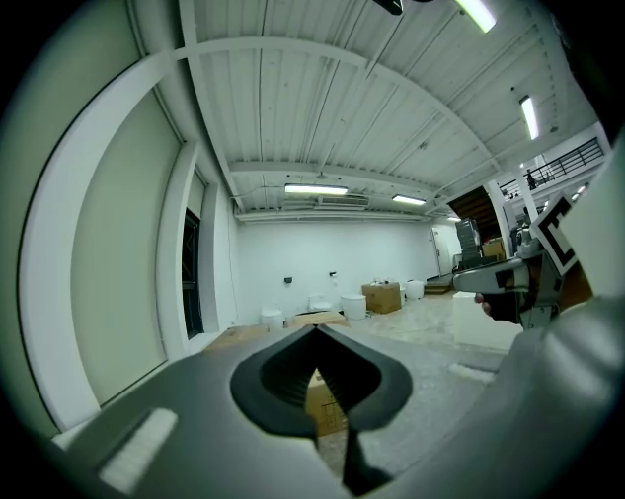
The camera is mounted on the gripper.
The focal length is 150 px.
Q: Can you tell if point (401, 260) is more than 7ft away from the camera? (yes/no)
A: Yes.
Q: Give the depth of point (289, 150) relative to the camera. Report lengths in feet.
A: Depth: 6ft.
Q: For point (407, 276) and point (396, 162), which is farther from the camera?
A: point (407, 276)
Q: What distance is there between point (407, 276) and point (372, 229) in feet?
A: Roughly 6ft in a straight line.
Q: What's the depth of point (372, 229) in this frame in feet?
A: Roughly 13ft.
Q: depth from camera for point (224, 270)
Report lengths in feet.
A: Its depth is about 7ft.
